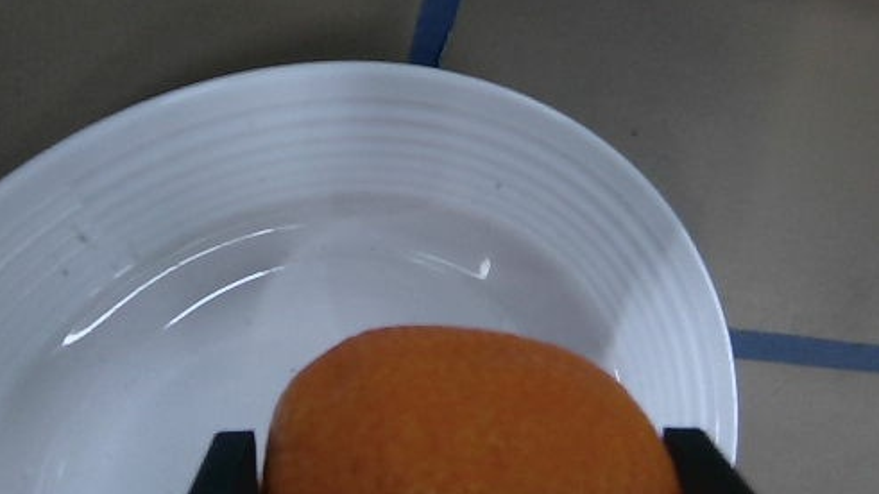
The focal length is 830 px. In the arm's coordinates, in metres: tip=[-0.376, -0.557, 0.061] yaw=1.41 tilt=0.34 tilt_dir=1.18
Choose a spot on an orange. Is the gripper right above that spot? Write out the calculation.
Orange: pixel (462, 460)
Going straight down, the gripper lands at: (357, 341)
Gap right in the picture ~ -0.010 m (measured in the arm's xy plane; from this camera angle, the point appears right of the landing spot)
Gap up in the picture ~ 0.019 m (measured in the arm's xy plane; from this camera angle, the point appears below the landing spot)
Picture right, in the arm's axes = (cos(yaw), sin(yaw)) = (cos(1.41), sin(1.41)) = (0.160, 0.987)
Picture up, in the arm's axes = (-sin(yaw), cos(yaw)) = (-0.987, 0.160)
Move = gap right * picture right + gap up * picture up = -0.010 * (0.160, 0.987) + 0.019 * (-0.987, 0.160) = (-0.020, -0.007) m
Target = tip + move = (-0.376, -0.557) + (-0.020, -0.007) = (-0.396, -0.564) m
Distance to move = sqrt((-0.020)**2 + (-0.007)**2) = 0.021 m
Lined up (within 0.02 m)? 0.021 >= 0.02, so no
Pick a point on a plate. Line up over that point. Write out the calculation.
Plate: pixel (20, 407)
Going straight down, the gripper lands at: (357, 341)
Gap right in the picture ~ -0.079 m
Gap up in the picture ~ 0.007 m (measured in the arm's xy plane; from this camera angle, the point appears below the landing spot)
Picture right, in the arm's axes = (cos(yaw), sin(yaw)) = (cos(1.41), sin(1.41)) = (0.160, 0.987)
Picture up, in the arm's axes = (-sin(yaw), cos(yaw)) = (-0.987, 0.160)
Move = gap right * picture right + gap up * picture up = -0.079 * (0.160, 0.987) + 0.007 * (-0.987, 0.160) = (-0.020, -0.077) m
Target = tip + move = (-0.376, -0.557) + (-0.020, -0.077) = (-0.396, -0.634) m
Distance to move = sqrt((-0.020)**2 + (-0.077)**2) = 0.080 m
Lined up before moving (within 0.02 m)? 0.080 >= 0.02, so no
